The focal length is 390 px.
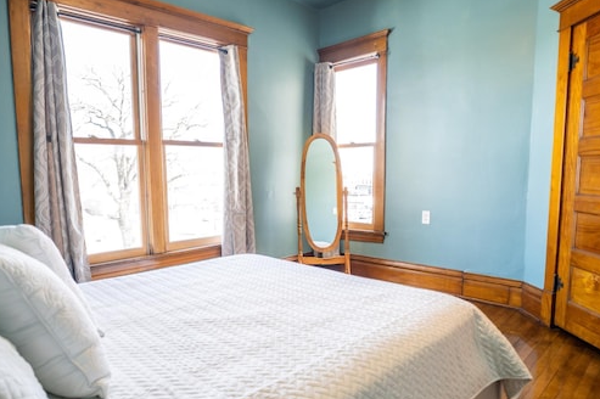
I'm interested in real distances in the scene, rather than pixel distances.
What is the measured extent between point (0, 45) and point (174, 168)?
138cm

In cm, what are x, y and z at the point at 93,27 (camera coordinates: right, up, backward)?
(-148, 123, -278)

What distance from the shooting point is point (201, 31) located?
3312 mm

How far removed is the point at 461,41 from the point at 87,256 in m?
3.46

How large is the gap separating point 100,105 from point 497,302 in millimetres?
3538

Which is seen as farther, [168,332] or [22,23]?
[22,23]

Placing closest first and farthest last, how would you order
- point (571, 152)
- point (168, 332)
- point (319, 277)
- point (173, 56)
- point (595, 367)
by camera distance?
point (168, 332)
point (319, 277)
point (595, 367)
point (571, 152)
point (173, 56)

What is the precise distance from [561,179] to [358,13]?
99.8 inches

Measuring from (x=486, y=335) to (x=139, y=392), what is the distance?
4.32 feet

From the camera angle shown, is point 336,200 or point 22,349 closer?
point 22,349

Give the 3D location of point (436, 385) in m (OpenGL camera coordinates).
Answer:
(0.43, -0.59, -1.22)

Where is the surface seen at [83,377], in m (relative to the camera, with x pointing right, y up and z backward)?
(-0.50, -0.41, -0.86)

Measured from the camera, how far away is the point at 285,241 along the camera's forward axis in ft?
13.6

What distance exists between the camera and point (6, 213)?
238 centimetres

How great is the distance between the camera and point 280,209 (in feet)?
13.4

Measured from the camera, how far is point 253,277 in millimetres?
1930

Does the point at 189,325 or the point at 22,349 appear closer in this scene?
the point at 22,349

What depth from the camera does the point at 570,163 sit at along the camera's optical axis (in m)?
2.73

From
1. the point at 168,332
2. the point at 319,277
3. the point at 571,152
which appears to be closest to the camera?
the point at 168,332

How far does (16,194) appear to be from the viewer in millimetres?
2421

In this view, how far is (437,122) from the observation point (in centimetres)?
362

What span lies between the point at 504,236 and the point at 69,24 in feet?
12.1

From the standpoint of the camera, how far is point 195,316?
1404 mm
